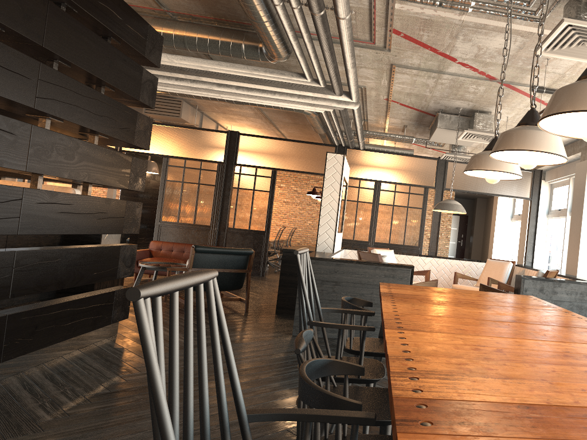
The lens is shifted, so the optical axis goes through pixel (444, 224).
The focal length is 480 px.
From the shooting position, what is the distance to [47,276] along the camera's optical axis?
319 cm

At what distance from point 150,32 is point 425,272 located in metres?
4.79

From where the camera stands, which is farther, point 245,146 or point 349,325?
point 245,146

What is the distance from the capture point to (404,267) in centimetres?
508

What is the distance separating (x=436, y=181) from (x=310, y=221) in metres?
5.72

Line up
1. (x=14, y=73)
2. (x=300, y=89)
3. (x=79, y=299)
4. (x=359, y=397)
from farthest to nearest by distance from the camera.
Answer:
1. (x=300, y=89)
2. (x=79, y=299)
3. (x=14, y=73)
4. (x=359, y=397)

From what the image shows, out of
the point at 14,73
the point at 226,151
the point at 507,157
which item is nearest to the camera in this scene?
the point at 507,157

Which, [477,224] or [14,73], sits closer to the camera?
[14,73]

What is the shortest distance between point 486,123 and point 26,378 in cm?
573

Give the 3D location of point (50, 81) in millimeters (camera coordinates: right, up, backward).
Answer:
(-2494, 904, -3010)

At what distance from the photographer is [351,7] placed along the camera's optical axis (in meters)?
4.22

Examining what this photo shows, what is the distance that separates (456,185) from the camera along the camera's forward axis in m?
9.45

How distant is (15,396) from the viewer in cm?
273

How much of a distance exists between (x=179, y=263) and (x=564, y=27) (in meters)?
6.59

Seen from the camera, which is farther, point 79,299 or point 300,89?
point 300,89

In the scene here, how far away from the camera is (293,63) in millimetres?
5853

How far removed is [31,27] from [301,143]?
20.5 ft

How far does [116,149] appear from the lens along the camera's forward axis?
333 inches

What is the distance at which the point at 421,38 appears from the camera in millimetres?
4708

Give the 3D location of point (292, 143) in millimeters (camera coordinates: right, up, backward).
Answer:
(-2887, 1536, -9002)

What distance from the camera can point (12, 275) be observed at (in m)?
2.88

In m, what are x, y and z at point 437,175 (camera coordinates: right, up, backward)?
(-0.14, 0.98, -9.39)

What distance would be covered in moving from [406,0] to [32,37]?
234cm
